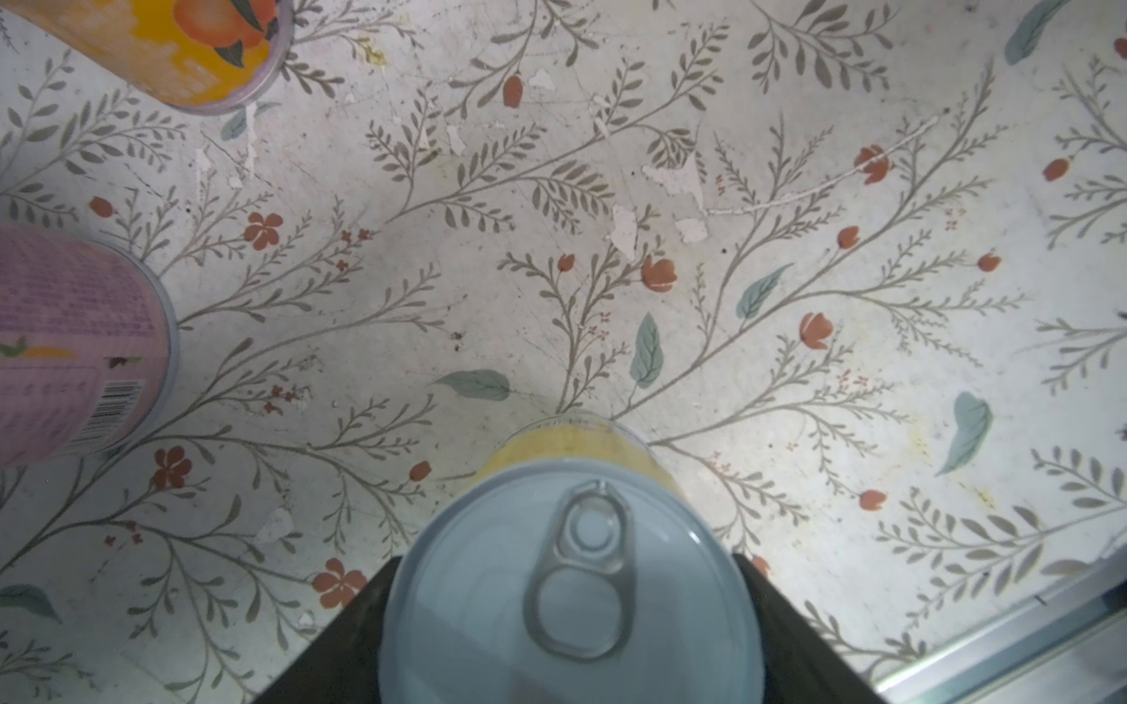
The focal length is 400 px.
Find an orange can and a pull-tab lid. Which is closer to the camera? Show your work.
Orange can: pixel (201, 52), depth ~ 12.3 cm
Pull-tab lid: pixel (569, 590), depth ~ 7.7 cm
Compare the depths: 7.7 < 12.3
Closer: pull-tab lid
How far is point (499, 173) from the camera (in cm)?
14.2
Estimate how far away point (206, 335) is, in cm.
14.5
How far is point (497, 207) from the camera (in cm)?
14.2
